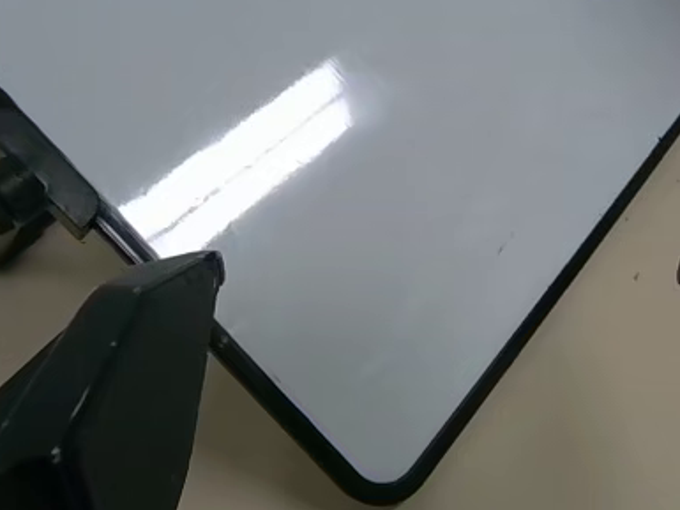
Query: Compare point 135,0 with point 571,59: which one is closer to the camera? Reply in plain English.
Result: Of point 135,0 and point 571,59, nearest the camera position is point 135,0.
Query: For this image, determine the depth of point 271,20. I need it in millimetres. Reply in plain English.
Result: The distance between the lens and point 271,20 is 168 millimeters.
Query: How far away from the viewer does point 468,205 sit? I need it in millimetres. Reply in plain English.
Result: Point 468,205 appears at a camera distance of 175 millimeters.
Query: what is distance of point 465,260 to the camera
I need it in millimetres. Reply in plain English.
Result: Looking through the camera, point 465,260 is about 170 millimeters away.
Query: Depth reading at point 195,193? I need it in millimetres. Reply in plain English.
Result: Relative to the camera, point 195,193 sits at a depth of 152 millimeters.
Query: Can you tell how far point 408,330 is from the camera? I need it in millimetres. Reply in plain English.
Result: The distance between the lens and point 408,330 is 161 millimeters.
